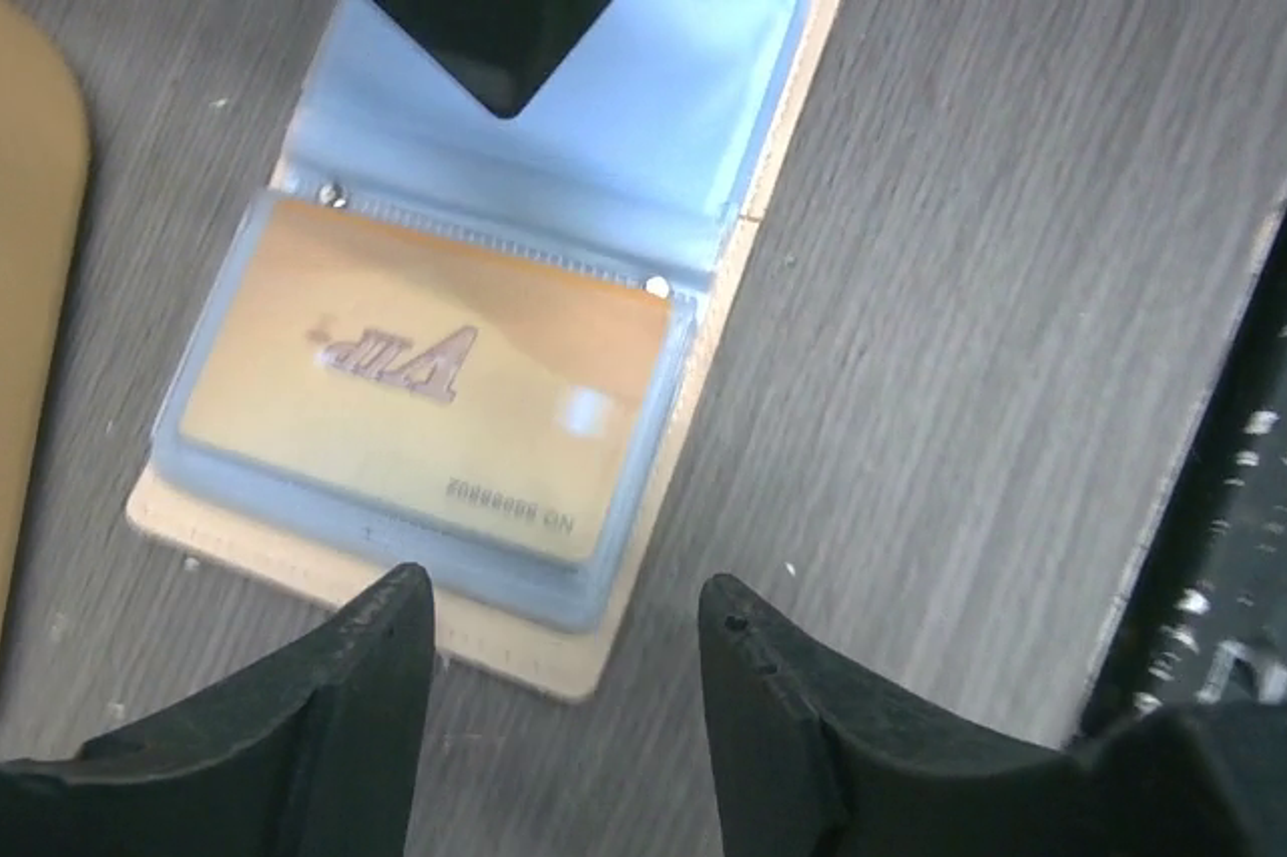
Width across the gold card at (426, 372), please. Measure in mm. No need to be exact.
about 54mm
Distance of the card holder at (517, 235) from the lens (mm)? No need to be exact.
about 172mm
